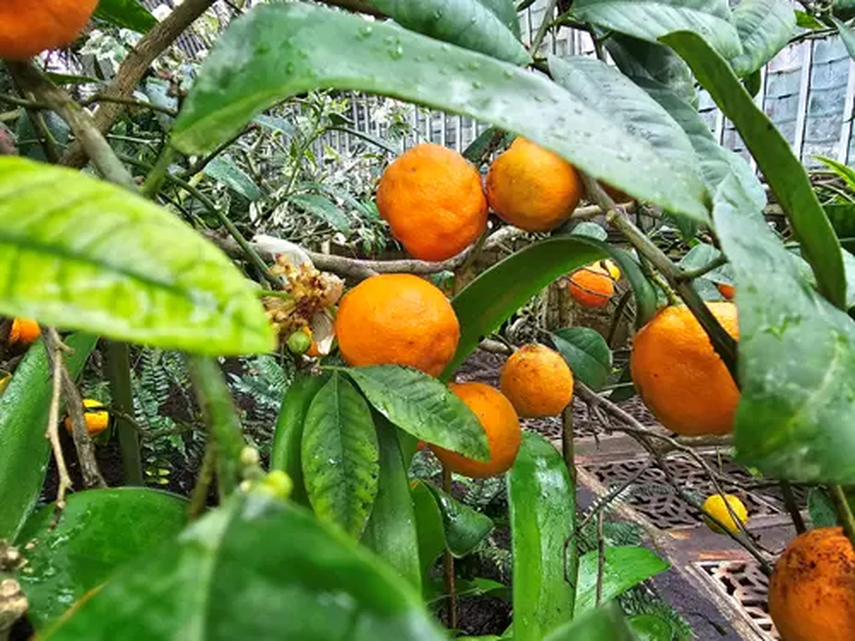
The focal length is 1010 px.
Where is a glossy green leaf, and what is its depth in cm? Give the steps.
Position in the image: (770, 163)
Endpoints: (688, 33), (845, 293)
Span in pixels = √((845 − 688)² + (293 − 33)²) = 304 px
Real span ≈ 11.3 cm
Depth = focal length × real span / span in pixels = 1010 × 11.3 / 304 = 37.5 cm
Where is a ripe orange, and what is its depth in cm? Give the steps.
Position in the image: (686, 371)
Endpoints: (669, 308), (701, 435)
Span in pixels = √((701 − 669)² + (435 − 308)²) = 131 px
Real span ≈ 5.8 cm
Depth = focal length × real span / span in pixels = 1010 × 5.8 / 131 = 44.7 cm
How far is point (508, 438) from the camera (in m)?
0.559
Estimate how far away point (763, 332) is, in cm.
31.6
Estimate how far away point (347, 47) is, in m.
0.341
